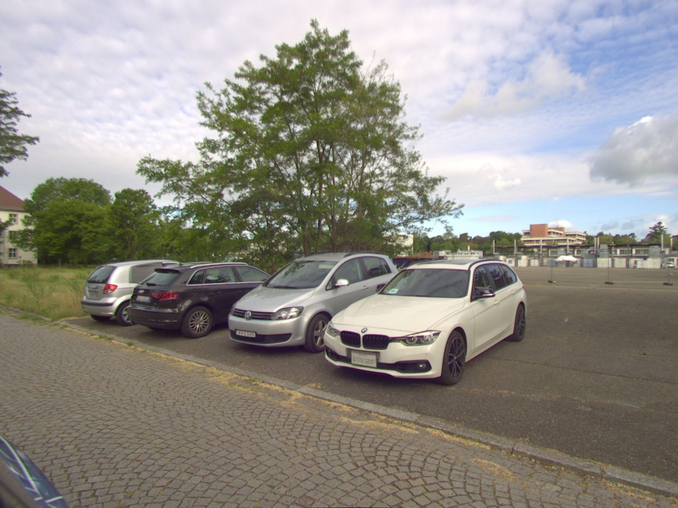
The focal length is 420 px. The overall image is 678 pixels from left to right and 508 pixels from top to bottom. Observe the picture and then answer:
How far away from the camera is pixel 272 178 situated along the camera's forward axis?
1505 cm

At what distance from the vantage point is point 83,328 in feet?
32.9

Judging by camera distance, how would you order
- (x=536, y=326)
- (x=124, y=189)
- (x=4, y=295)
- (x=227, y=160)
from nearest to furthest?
1. (x=536, y=326)
2. (x=227, y=160)
3. (x=4, y=295)
4. (x=124, y=189)

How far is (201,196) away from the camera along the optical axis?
15177mm

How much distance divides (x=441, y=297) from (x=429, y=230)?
11.7 metres

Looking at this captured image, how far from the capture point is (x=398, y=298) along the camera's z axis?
5.72 m

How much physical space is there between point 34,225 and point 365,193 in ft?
293

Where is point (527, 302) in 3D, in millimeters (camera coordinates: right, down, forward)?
(3422, 857, 7542)

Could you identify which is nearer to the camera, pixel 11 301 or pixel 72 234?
pixel 11 301

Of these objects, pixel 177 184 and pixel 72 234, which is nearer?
pixel 177 184

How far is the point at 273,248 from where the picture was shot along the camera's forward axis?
49.2ft

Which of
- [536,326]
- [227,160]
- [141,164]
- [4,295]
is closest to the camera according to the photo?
[536,326]

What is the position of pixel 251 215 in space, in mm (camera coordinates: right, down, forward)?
(-3394, -1482, 16644)

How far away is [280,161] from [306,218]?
1983 millimetres

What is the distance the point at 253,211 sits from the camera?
16.0 m

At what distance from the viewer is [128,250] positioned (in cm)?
6070

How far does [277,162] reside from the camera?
1674 cm

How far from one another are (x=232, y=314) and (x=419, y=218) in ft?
45.7

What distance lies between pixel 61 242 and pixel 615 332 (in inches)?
3045

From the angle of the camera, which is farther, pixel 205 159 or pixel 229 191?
pixel 205 159

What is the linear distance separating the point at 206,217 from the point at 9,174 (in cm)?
6049

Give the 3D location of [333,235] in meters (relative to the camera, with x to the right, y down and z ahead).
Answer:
(-0.22, -0.80, 18.91)

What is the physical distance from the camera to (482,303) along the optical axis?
578 cm
